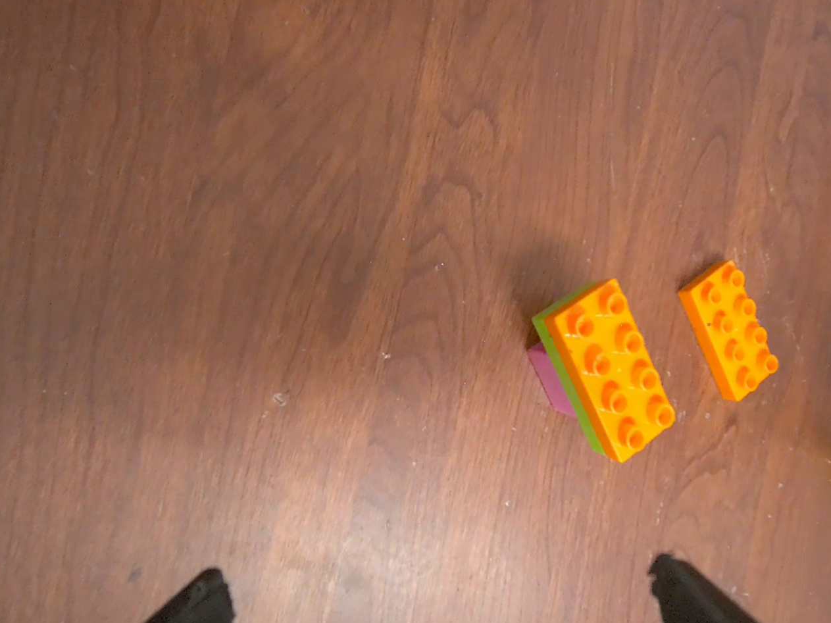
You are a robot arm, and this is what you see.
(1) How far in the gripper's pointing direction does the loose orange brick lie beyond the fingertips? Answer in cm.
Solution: Approx. 14.0 centimeters.
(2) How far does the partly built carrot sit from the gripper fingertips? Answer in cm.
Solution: Approx. 11.1 centimeters.
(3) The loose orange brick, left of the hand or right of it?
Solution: Right.
